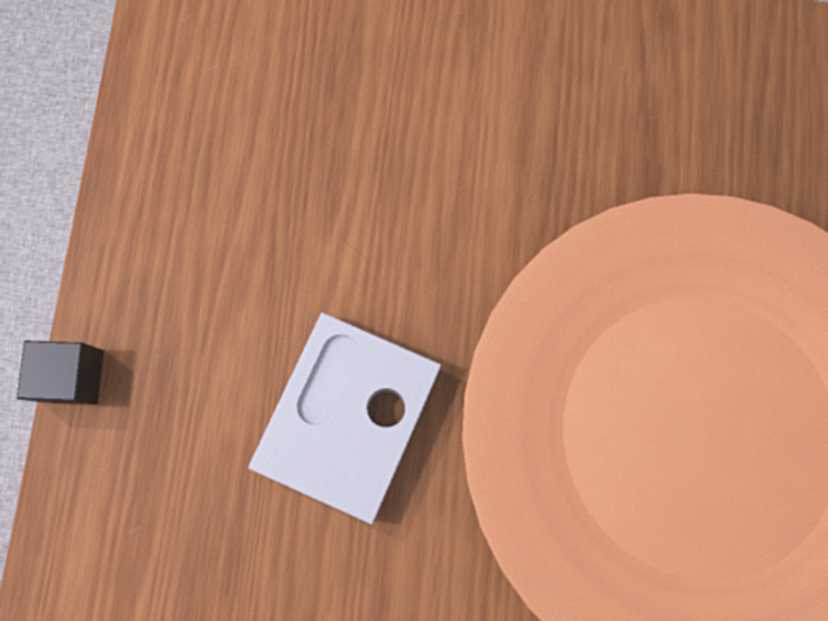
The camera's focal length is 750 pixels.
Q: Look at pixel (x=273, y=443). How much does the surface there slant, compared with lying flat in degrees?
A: approx. 0 degrees
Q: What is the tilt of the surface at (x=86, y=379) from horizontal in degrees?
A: approx. 90 degrees
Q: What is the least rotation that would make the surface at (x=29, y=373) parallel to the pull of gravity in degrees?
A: approx. 90 degrees
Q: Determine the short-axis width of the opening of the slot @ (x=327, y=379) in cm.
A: approx. 1.8 cm
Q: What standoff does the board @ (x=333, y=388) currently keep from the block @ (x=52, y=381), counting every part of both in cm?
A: approx. 8.7 cm
